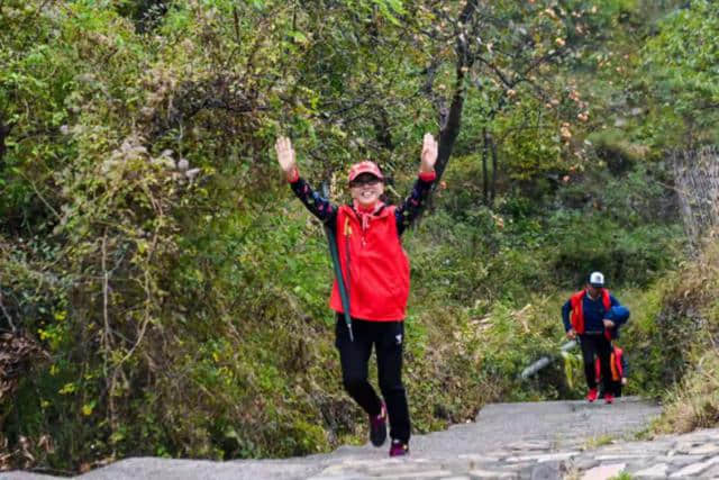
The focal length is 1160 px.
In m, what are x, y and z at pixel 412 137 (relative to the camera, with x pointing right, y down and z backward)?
(0.60, -1.14, -13.00)

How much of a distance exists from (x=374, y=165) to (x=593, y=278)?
795cm

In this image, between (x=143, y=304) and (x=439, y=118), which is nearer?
(x=143, y=304)

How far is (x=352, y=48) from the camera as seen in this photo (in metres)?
10.8

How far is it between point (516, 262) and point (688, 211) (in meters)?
7.81

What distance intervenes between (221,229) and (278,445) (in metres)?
1.82

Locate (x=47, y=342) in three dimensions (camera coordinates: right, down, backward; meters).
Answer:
(-2.18, 0.72, -8.14)

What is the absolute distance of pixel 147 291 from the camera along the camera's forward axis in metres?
7.03

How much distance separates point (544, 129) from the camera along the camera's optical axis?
1880 cm

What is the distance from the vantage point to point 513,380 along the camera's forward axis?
1869 cm

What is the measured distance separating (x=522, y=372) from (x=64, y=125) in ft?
40.2

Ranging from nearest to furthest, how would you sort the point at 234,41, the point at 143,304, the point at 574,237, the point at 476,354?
the point at 143,304 → the point at 234,41 → the point at 476,354 → the point at 574,237

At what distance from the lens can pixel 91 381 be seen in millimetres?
7770

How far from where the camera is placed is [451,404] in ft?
44.0

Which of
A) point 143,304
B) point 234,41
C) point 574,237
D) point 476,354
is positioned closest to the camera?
point 143,304

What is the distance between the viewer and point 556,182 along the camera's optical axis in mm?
29141

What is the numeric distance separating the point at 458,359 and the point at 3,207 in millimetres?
7693

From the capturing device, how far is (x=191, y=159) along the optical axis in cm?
808

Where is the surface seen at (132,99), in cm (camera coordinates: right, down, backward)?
(-151, -93, -774)

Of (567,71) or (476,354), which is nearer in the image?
(476,354)

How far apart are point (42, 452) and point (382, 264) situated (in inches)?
107

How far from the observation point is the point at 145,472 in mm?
6766
